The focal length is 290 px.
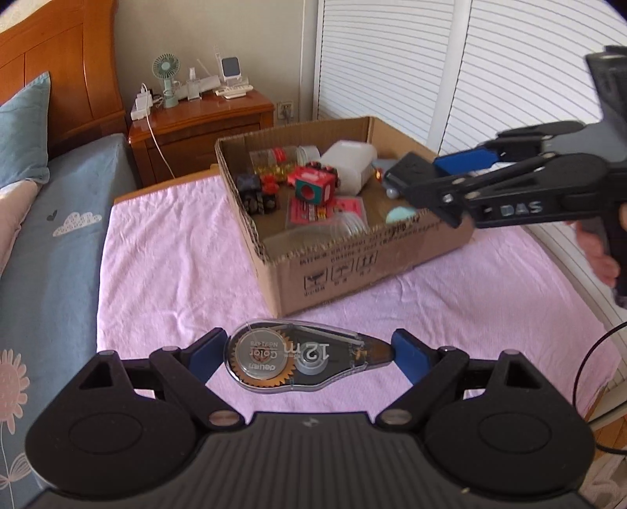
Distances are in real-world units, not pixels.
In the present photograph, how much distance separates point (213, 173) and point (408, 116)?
0.655m

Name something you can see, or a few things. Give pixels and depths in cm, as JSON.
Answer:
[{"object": "shutters", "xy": [490, 78], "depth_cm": 45.0}, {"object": "box", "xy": [353, 251], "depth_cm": 22.8}]

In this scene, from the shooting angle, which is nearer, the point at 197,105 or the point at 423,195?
the point at 423,195

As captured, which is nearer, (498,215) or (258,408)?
(498,215)

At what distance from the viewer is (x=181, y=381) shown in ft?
0.239

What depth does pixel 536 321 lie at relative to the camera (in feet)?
0.831

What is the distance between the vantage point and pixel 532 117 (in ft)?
1.322

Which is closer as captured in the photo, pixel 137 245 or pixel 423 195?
pixel 423 195

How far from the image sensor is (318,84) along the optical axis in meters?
1.171

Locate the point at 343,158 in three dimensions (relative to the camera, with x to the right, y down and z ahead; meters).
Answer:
(0.041, -0.128, 0.342)

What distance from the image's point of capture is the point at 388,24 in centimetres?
65.5

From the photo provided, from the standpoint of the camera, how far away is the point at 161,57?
0.723 meters

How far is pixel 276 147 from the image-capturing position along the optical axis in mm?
395

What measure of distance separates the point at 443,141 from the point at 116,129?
3.406 feet

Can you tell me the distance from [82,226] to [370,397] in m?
0.605

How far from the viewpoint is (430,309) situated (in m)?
0.267

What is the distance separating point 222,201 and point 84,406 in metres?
0.348

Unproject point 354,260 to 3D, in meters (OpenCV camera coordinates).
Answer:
(0.037, -0.002, 0.238)
